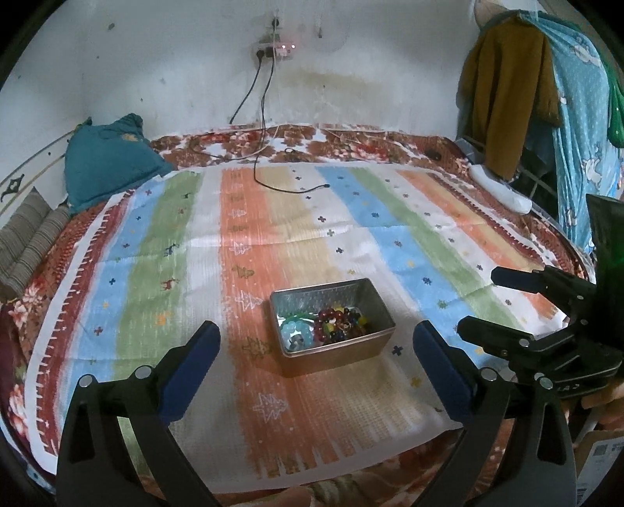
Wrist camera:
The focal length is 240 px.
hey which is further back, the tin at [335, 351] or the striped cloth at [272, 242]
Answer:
The striped cloth
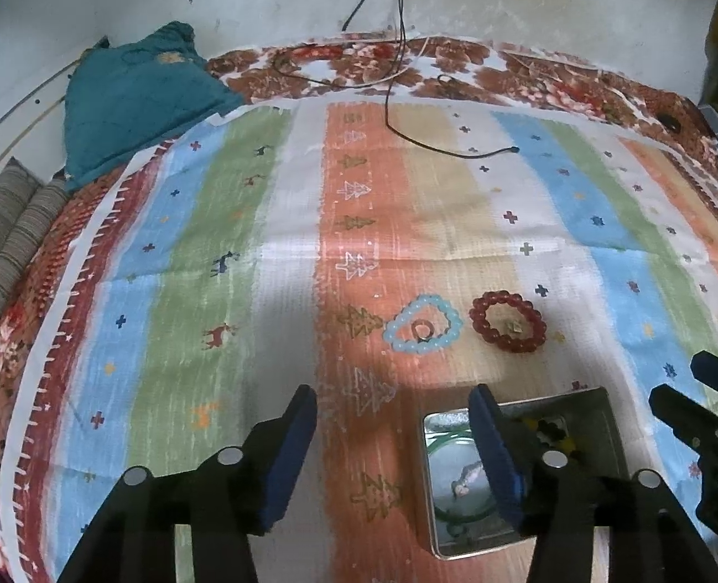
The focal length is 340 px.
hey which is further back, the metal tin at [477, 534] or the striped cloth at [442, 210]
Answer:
The striped cloth
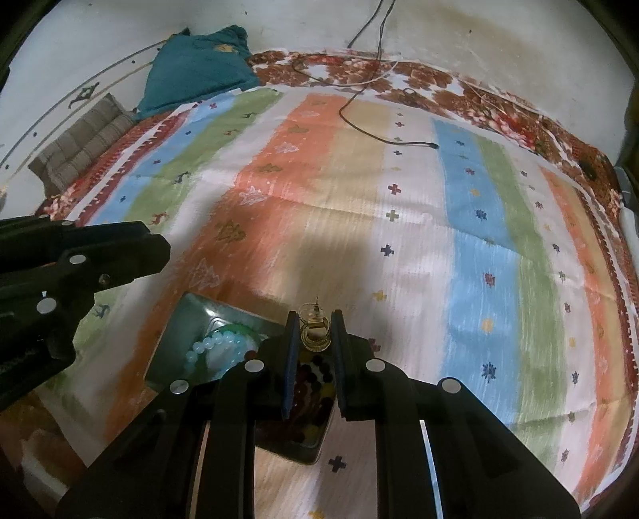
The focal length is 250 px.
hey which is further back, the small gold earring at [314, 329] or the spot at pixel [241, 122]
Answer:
The spot at pixel [241, 122]
